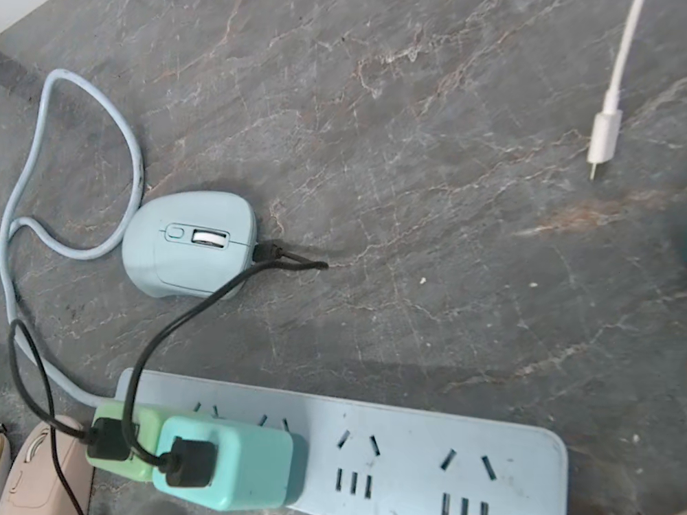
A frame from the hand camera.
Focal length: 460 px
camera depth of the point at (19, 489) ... 263 millimeters
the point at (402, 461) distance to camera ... 165 millimeters
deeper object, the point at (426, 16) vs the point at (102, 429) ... the point at (426, 16)
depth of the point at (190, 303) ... 285 millimeters
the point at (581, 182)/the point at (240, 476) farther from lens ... the point at (581, 182)
